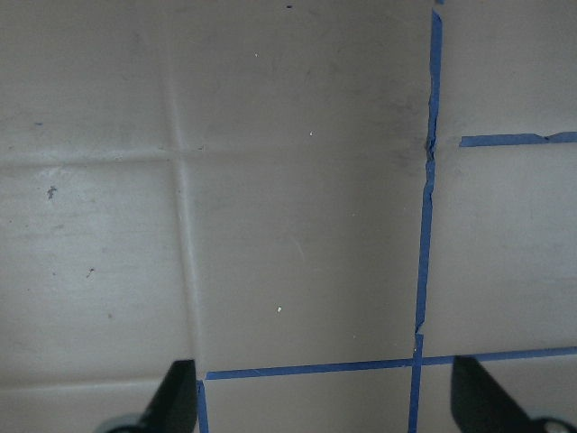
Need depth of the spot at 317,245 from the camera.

0.416 meters or so.

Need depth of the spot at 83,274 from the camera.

0.412 meters or so.

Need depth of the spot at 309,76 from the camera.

0.371 meters or so.

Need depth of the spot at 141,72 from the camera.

0.362 meters or so.

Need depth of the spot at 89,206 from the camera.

0.394 meters or so.

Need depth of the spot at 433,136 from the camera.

0.394 meters or so.

